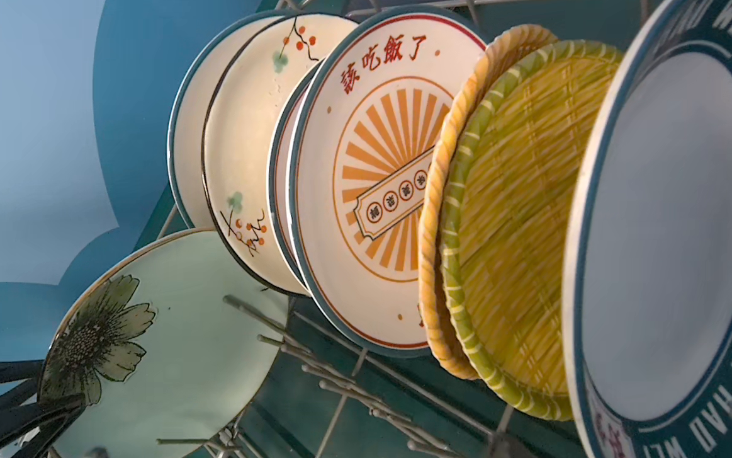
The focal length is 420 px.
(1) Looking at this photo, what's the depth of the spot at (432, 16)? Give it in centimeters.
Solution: 26.7 cm
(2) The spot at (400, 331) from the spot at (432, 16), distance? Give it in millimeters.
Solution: 181 mm
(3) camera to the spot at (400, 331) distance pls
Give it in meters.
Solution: 0.278 m
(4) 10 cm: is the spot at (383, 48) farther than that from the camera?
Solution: yes
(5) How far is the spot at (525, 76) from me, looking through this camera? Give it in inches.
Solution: 8.4 in
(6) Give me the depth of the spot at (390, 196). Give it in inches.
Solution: 10.9 in
